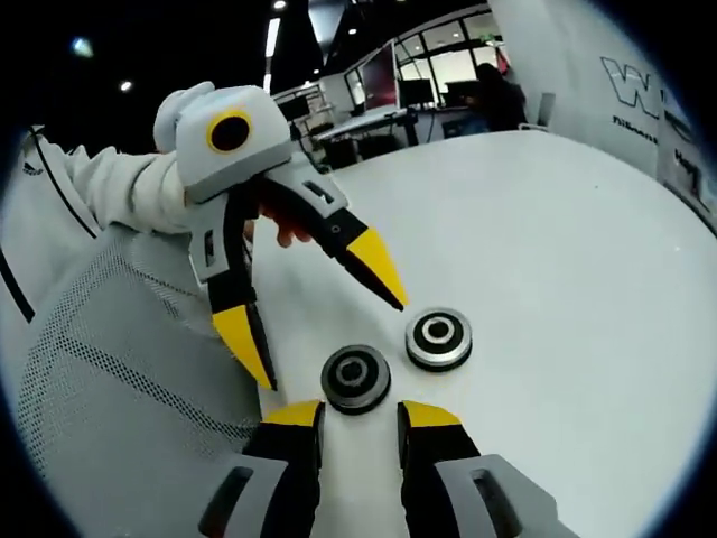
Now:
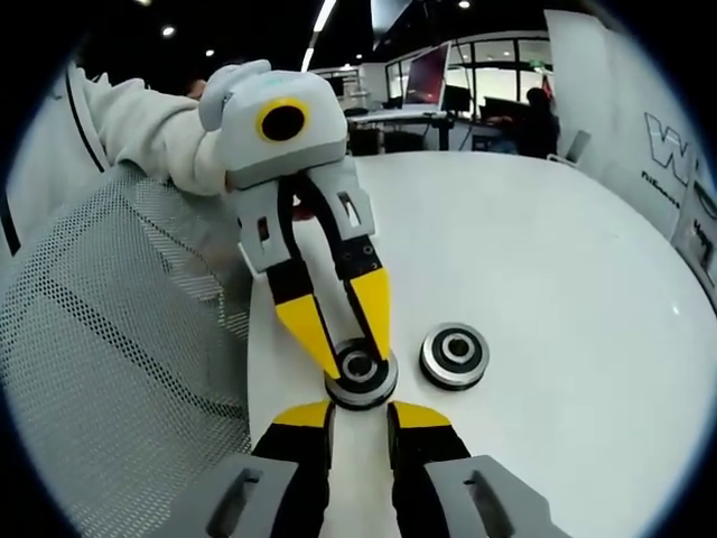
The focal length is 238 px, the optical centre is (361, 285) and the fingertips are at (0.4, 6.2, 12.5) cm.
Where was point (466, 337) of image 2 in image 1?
[445, 319]
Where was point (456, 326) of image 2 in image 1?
[435, 311]
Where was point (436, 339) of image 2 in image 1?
[416, 326]
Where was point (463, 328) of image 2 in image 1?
[441, 311]
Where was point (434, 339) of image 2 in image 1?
[414, 326]
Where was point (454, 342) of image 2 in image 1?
[433, 326]
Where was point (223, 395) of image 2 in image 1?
[244, 418]
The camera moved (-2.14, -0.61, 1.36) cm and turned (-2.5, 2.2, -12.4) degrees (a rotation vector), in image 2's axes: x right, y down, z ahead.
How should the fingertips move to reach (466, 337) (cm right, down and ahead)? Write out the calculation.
Same point in image 1: (445, 319)
Lens distortion: too large to triangulate
Depth ≈ 13.2 cm
Right of the camera ≈ 6.4 cm
Down from the camera ≈ 3.2 cm
From the fingertips = (right, down, depth) - fingertips = (6.4, 3.2, 13.2) - (0.4, 6.2, 12.5) = (6.0, -3.0, 0.7) cm
Is that point where the fingertips would close? no
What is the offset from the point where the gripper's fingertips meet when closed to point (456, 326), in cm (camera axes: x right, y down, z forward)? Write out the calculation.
Same point in image 1: (435, 311)
Lens distortion: too large to triangulate
Depth ≈ 14.3 cm
Right of the camera ≈ 6.1 cm
Down from the camera ≈ 2.7 cm
From the fingertips = (right, down, depth) - fingertips = (6.1, 2.7, 14.3) - (0.4, 6.2, 12.5) = (5.7, -3.5, 1.8) cm
Is that point where the fingertips would close? no
